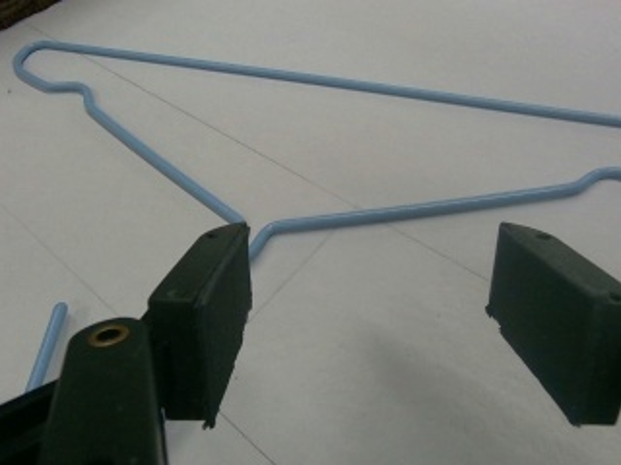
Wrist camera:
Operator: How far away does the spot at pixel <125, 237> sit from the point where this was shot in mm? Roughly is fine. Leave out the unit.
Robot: 182
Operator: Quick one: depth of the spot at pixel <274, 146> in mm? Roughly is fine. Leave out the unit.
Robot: 205
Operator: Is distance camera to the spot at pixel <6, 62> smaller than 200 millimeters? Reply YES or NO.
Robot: NO.
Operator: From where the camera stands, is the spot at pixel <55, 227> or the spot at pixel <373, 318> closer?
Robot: spot at pixel <373, 318>
